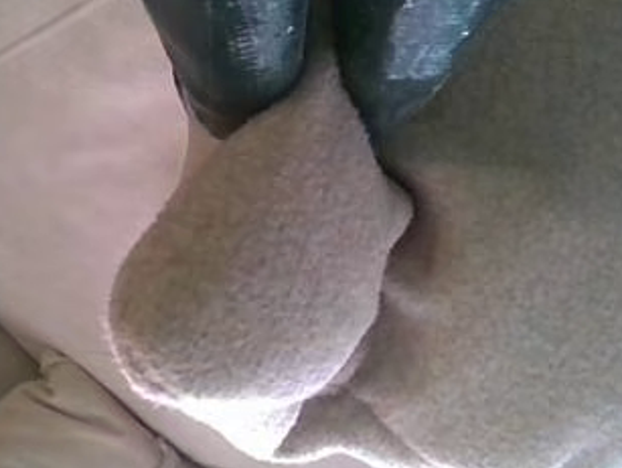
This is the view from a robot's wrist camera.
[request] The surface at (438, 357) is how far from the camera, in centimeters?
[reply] 10.9
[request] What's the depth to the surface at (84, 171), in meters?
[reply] 0.540
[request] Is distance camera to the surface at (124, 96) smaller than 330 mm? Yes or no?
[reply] no
